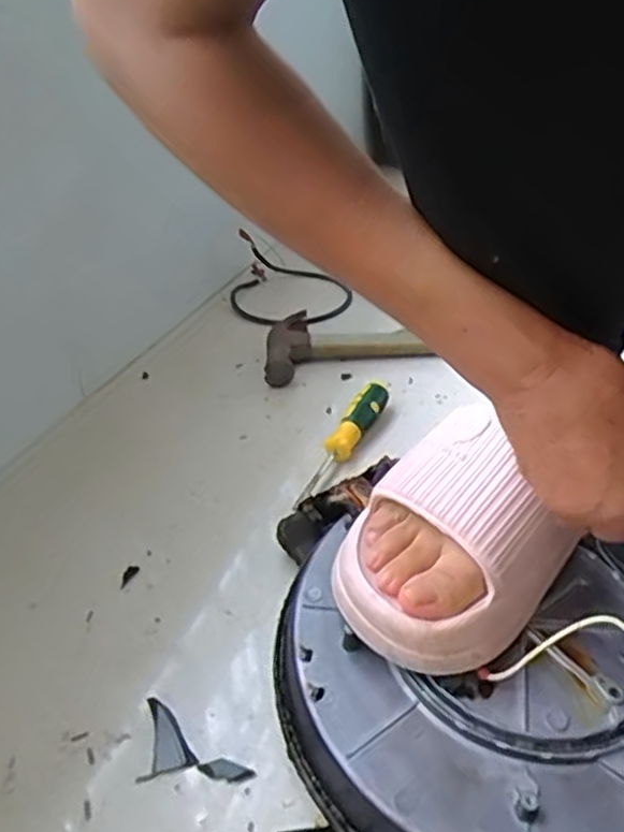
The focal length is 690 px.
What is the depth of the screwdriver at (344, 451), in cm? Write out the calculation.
Opposite edges: (380, 383), (295, 508)
Actual size across the view ≈ 12.8 cm
Size in the image = √((380 − 295)² + (508 − 383)²) = 151 px
Distance from the camera = focal length × actual size ÷ size in the image = 690 × 12.8 ÷ 151 = 58.5 cm
